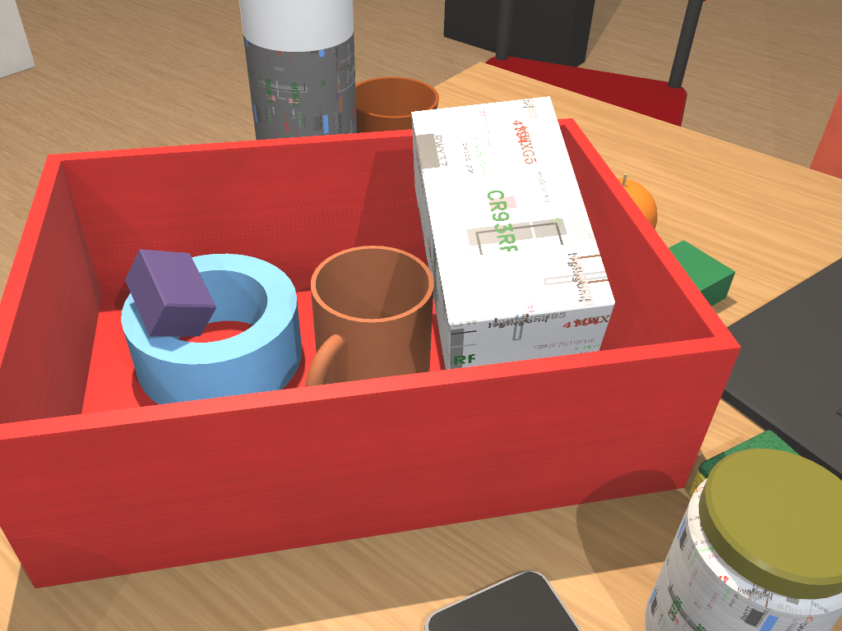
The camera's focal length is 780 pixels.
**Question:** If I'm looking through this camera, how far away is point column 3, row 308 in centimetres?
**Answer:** 41.5cm

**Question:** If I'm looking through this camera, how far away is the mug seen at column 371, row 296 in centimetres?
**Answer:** 52.7cm

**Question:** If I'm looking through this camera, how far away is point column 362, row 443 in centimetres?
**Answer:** 39.8cm

